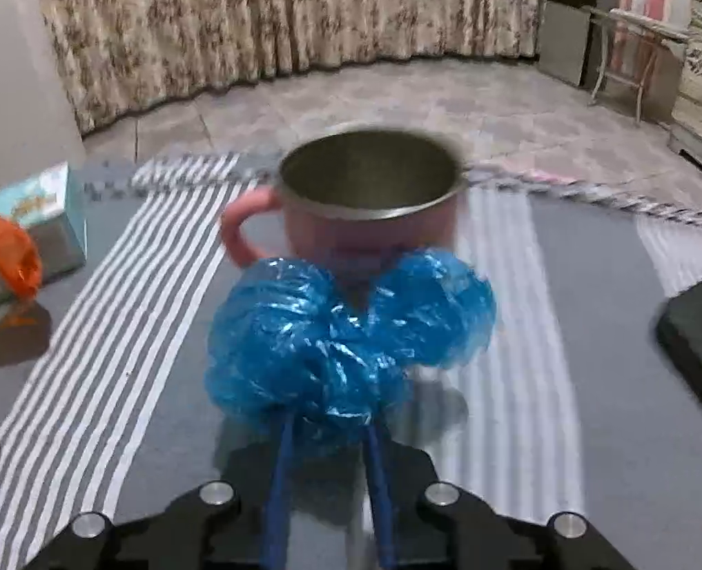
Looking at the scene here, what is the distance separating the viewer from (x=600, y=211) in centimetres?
26.2

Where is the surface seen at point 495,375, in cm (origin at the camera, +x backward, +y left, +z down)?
(-17.6, -6.4, 3.9)

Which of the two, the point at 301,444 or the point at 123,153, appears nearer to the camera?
the point at 301,444

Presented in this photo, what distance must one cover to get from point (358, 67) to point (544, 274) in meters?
2.313

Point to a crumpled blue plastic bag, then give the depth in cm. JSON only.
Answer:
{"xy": [345, 339], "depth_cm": 12.2}

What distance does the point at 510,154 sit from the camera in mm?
1376

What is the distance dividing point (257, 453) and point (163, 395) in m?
0.099

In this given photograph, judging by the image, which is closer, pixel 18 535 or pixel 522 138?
pixel 18 535

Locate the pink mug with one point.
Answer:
(366, 209)

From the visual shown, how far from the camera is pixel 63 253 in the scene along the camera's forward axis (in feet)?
0.746

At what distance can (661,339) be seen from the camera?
0.585ft

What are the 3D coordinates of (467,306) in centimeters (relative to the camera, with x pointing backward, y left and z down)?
(-12.8, -3.6, 0.7)

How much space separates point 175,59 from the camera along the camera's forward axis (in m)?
1.735

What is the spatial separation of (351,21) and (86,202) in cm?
217.1

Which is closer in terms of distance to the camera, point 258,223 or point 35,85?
point 258,223

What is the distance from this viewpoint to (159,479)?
0.141 m

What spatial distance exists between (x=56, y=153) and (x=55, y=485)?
5.280 feet

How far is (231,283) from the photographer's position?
0.721 ft

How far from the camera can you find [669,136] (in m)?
1.566
